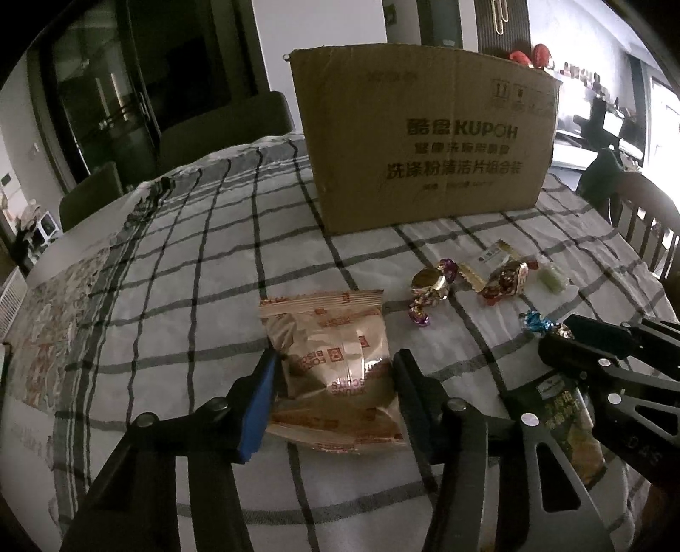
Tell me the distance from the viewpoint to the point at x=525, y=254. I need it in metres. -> 0.18 m
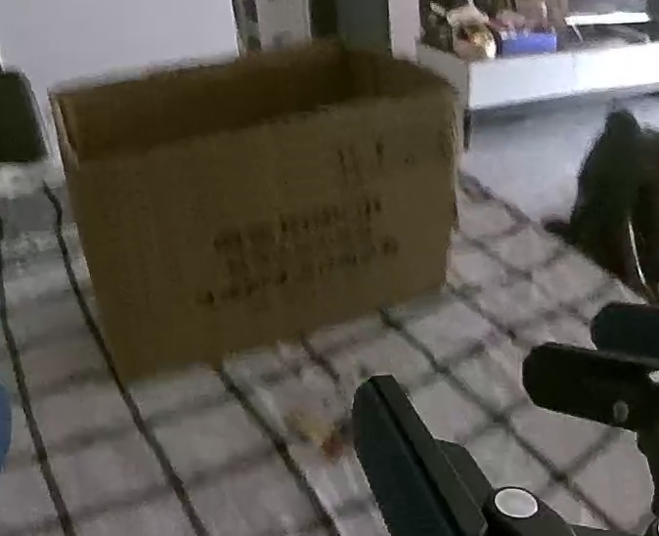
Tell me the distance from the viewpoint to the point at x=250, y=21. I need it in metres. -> 3.53 m
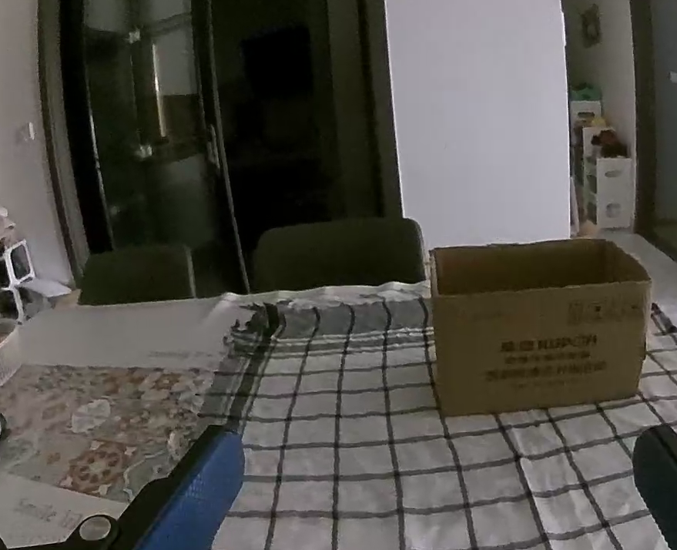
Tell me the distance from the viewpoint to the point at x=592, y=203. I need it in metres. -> 3.39 m
